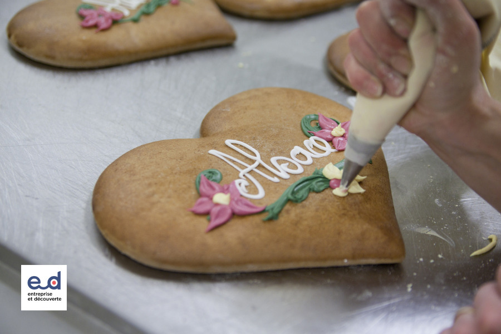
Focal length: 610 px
distance from the pink icing flower at 219,206 to the piping bag at 386,105? In cm, please. No need to be exact. 12 cm
Actual length of the green icing swirl at 300,191, please. In cm, please. No need to be exact. 7 cm
quick check: the piping bag at 386,105 or the white icing script writing at 273,160 closer to cam? The piping bag
How long is the baked gingerbread heart at 246,192 please? In cm, please. No need to be exact. 19 cm
Before I go further, how long is the white icing script writing at 273,160? In cm, please. No need to be exact. 9 cm
